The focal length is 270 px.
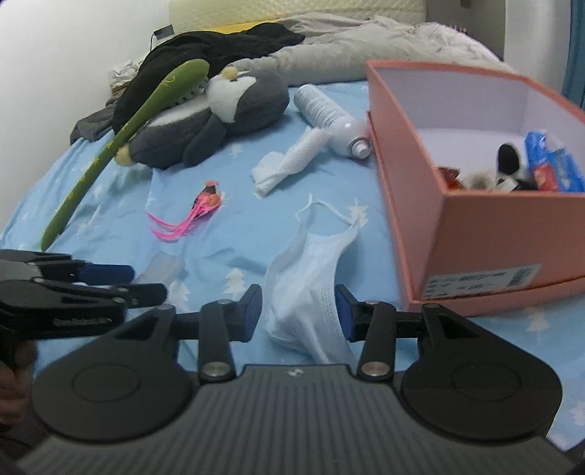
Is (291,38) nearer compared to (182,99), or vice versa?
(182,99)

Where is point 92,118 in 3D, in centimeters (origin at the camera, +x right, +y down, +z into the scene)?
(-81.3, -42.4, 78.6)

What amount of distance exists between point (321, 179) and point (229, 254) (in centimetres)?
14.8

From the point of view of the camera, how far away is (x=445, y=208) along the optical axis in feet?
0.36

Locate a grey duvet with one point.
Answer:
(366,40)

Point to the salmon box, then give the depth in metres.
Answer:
[475,219], 0.110 metres

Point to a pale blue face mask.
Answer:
(311, 278)

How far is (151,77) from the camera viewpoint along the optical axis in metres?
0.53

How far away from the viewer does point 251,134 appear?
1.462 feet

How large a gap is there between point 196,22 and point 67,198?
71.43 inches

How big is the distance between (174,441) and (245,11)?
6.720 feet

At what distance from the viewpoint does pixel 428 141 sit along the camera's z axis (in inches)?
14.43

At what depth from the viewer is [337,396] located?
0.154 feet

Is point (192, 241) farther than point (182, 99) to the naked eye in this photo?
No

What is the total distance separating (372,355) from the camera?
0.202 feet

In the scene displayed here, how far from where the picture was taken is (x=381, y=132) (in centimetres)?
27.8

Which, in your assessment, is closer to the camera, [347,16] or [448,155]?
[448,155]

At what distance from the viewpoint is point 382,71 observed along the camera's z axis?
13.51 inches

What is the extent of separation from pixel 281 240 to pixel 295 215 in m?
0.04

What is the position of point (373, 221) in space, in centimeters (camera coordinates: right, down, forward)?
(7.8, -0.4, 26.9)
